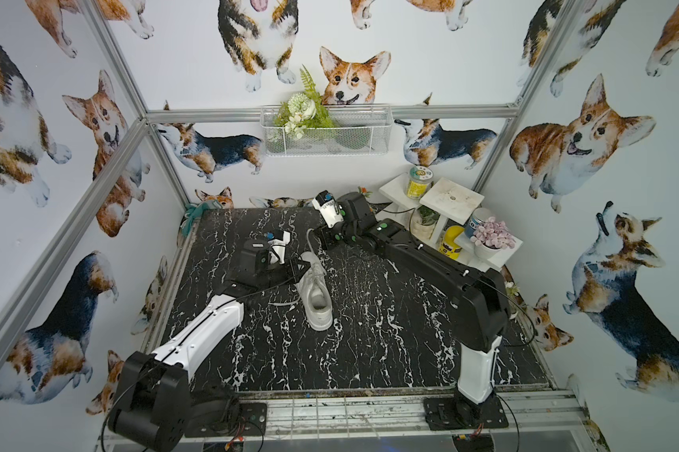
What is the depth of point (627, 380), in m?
0.649
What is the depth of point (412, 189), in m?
1.023
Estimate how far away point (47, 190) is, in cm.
60.0
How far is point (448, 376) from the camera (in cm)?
81.9
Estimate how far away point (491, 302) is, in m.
0.544
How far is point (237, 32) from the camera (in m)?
0.792
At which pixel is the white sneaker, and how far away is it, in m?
(314, 286), 0.899 m
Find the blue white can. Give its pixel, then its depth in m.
(479, 216), 0.872 m
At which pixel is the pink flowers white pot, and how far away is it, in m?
(493, 235), 0.804 m
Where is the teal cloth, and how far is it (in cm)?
(193, 210), 120.7 cm
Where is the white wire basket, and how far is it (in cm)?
(371, 132), 87.0 cm
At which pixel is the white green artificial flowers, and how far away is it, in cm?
(304, 109), 79.0 cm
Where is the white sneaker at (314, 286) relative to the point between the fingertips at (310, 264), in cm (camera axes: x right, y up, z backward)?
1.1, -7.5, -7.4
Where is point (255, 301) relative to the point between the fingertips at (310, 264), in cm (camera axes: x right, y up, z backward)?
-11.3, -6.0, 18.9
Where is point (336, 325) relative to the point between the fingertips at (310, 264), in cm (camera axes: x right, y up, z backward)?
7.8, -19.7, -9.1
